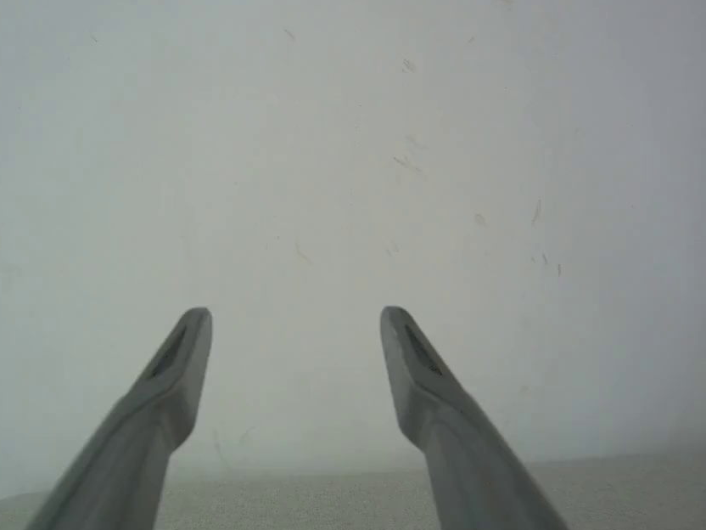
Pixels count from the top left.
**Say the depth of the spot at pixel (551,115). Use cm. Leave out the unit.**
46.0

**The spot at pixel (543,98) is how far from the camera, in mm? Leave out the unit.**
455

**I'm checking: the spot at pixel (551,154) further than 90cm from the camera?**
no

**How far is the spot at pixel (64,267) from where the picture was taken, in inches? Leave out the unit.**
17.0

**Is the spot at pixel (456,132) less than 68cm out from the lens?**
yes

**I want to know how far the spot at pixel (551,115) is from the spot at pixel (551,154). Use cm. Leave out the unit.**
4.1

